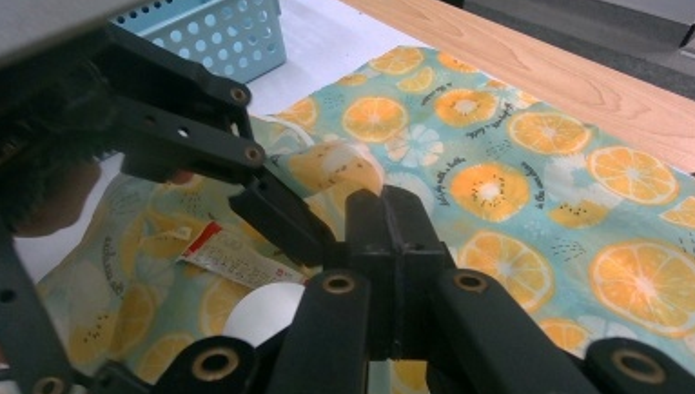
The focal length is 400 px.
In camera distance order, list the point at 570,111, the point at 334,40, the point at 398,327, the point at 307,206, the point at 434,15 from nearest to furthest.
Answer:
the point at 398,327, the point at 307,206, the point at 570,111, the point at 334,40, the point at 434,15

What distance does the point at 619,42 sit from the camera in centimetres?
134.7

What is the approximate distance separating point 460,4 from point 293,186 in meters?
1.326

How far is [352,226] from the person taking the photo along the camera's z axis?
3.74 inches

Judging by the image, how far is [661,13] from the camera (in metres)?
1.286

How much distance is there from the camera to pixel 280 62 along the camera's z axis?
0.376 meters

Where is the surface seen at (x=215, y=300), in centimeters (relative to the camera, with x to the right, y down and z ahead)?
(-7.9, 6.2, 23.5)

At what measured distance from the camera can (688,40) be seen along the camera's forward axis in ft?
4.249

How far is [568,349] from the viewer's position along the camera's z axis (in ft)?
0.631

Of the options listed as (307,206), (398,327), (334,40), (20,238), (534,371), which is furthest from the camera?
(334,40)

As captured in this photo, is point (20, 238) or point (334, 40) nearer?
point (20, 238)

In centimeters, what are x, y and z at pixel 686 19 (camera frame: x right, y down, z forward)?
(107.0, -56.2, 124.9)

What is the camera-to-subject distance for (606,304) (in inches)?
8.00

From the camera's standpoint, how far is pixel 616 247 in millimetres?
219

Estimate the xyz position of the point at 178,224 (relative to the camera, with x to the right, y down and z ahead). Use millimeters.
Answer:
(-108, 17, 251)

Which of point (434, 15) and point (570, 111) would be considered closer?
point (570, 111)

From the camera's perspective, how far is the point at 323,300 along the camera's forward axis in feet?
0.220

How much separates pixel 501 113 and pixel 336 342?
0.272m

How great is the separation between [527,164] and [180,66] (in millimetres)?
215

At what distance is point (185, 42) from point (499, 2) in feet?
5.352

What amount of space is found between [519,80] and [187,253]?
0.310 m

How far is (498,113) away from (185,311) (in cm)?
25.0

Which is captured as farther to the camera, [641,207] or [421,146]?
[421,146]
